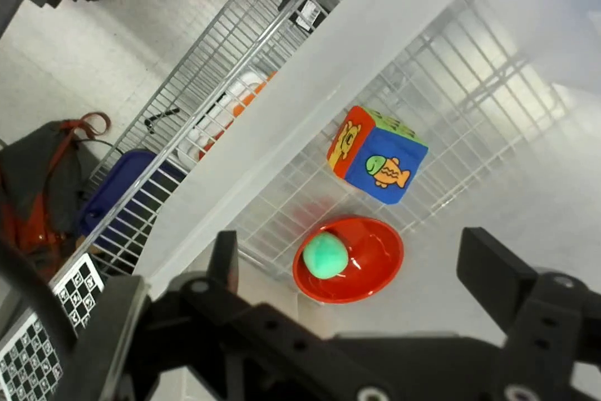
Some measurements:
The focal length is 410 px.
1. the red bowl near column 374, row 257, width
0.170 meters
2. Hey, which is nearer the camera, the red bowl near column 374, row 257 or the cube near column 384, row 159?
The cube
